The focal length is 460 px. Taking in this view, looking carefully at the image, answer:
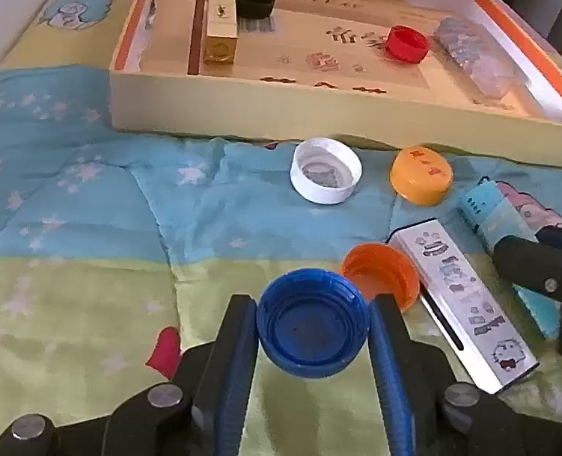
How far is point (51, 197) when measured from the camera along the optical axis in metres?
0.169

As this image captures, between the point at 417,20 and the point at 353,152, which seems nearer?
the point at 353,152

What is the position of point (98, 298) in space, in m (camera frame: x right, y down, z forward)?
(-0.062, 0.025, 0.147)

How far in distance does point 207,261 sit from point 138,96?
0.077 meters

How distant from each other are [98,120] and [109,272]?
0.271 ft

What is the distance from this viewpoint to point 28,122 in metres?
0.192

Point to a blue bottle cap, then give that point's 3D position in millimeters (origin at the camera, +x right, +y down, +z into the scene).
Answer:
(312, 331), at (8, 27, 118)

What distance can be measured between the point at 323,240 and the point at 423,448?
12.1 cm

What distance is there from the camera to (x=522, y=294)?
169mm

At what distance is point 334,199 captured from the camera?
19.4cm

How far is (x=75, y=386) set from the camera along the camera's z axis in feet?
0.414

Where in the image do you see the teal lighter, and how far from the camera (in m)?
(488, 208), 0.193 m

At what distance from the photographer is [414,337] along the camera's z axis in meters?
0.163

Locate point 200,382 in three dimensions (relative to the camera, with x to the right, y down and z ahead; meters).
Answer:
(-0.015, 0.029, 0.083)

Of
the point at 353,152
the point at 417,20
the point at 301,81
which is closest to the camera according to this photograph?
the point at 353,152

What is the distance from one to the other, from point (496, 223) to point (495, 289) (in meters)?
0.030

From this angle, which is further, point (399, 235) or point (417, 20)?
point (417, 20)

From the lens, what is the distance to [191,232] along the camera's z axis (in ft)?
0.566

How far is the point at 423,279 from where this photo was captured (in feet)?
0.560
